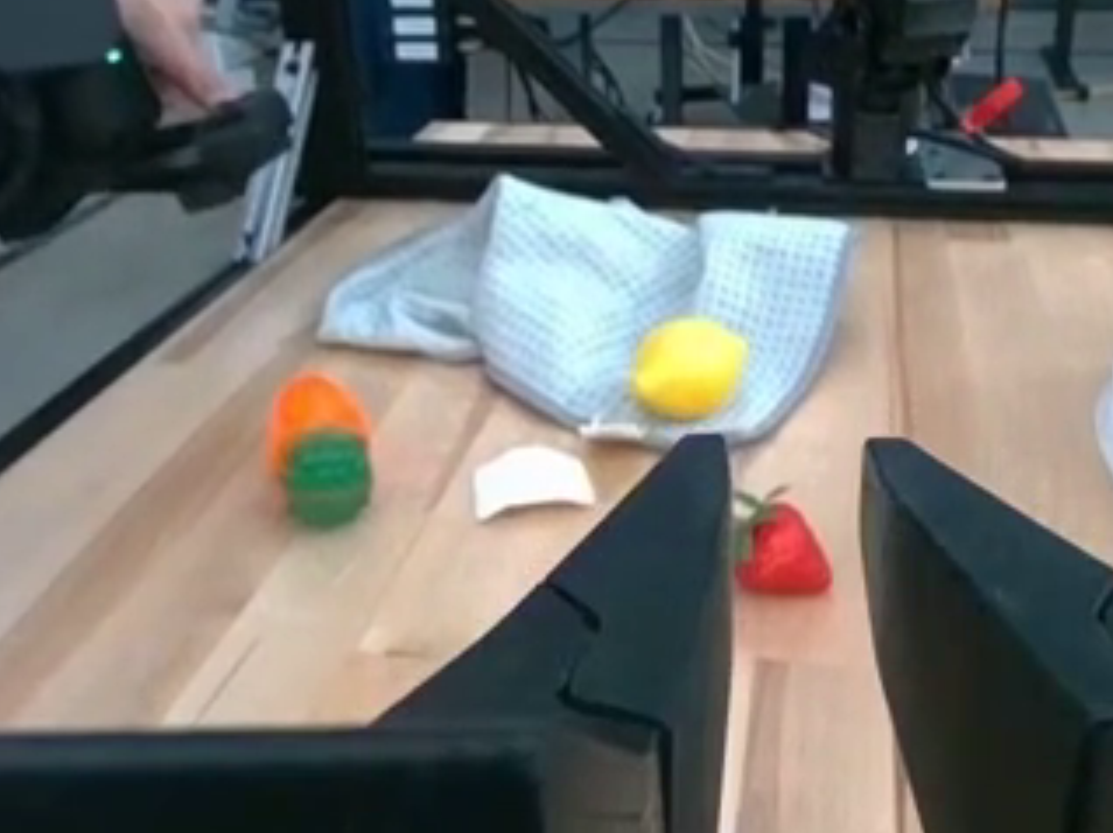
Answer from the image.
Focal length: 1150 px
Suppose you trimmed away the right half of the picture. Would most of the strawberry at pixel 778,551 remain?
no
In a coordinate system for this image where y increases upward, would the yellow lemon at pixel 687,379 get a higher y value than the strawberry at pixel 778,551?
yes
